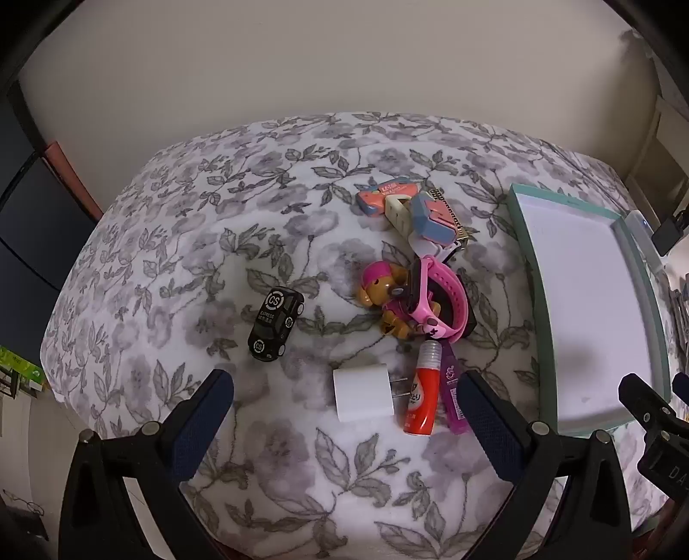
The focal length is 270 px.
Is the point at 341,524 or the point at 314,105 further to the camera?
the point at 314,105

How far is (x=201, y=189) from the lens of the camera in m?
0.405

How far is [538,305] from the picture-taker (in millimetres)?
203

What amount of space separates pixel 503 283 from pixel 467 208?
0.362ft

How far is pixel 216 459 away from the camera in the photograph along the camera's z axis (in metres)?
0.180

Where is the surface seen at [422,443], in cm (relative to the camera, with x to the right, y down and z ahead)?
(6.3, 12.9, 17.5)

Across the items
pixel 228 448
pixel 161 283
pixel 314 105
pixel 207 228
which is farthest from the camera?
pixel 314 105

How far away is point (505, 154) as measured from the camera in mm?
355

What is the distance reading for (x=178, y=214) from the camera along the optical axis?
1.246ft

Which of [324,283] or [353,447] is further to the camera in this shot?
[324,283]

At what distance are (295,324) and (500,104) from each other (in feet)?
1.818

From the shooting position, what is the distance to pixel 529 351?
0.651 ft

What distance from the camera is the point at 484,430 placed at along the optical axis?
73 mm

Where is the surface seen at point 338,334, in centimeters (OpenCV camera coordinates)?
(-0.5, 4.9, 23.5)

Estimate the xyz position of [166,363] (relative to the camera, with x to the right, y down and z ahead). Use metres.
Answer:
(-0.200, 0.090, 0.238)

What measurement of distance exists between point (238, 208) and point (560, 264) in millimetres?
432

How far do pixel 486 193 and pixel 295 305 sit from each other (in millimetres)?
284

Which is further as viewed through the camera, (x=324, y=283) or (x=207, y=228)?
(x=207, y=228)

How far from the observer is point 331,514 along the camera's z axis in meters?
0.149

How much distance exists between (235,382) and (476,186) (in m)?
0.375

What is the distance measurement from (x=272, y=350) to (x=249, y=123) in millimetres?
574

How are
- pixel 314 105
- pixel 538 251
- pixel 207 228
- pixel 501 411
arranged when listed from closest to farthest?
pixel 501 411, pixel 538 251, pixel 207 228, pixel 314 105

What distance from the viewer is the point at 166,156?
56.0 centimetres
